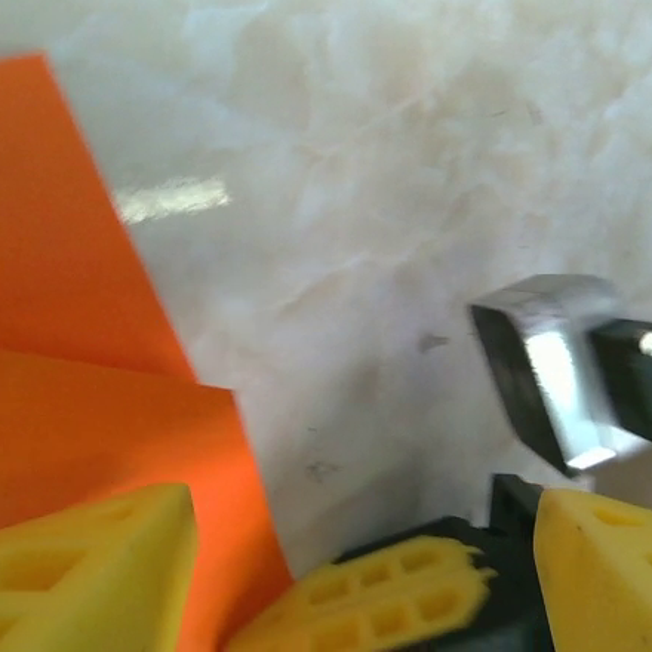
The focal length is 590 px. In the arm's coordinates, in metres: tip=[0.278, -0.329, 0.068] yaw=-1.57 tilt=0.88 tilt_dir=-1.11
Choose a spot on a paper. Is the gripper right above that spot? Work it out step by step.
Paper: pixel (17, 267)
Going straight down, the gripper lands at: (201, 441)
Gap right in the image ~ -0.034 m
Gap up in the image ~ 0.039 m
Image right, in the arm's axes = (cos(yaw), sin(yaw)) = (cos(-1.57), sin(-1.57)) = (0.001, -1.000)
Image up, in the arm's axes = (-sin(yaw), cos(yaw)) = (1.000, 0.001)
Move = gap right * image right + gap up * image up = -0.034 * (0.001, -1.000) + 0.039 * (1.000, 0.001) = (0.039, 0.034) m
New position = tip + move = (0.278, -0.329) + (0.039, 0.034) = (0.317, -0.295) m
Length of the move = sqrt(0.039**2 + 0.034**2) = 0.052 m
Lined up (within 0.02 m)? 0.052 >= 0.02, so no
